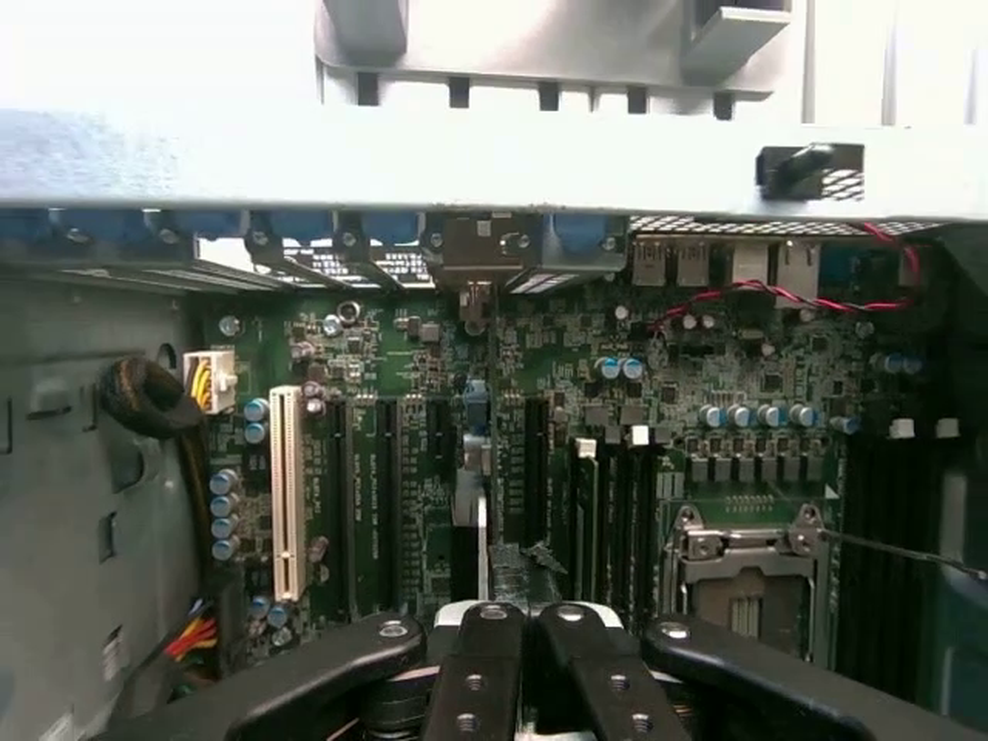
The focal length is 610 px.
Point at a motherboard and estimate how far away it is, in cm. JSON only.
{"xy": [625, 440], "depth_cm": 24.9}
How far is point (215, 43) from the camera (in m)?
0.255
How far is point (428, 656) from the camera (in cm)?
9.8
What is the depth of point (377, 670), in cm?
9.1
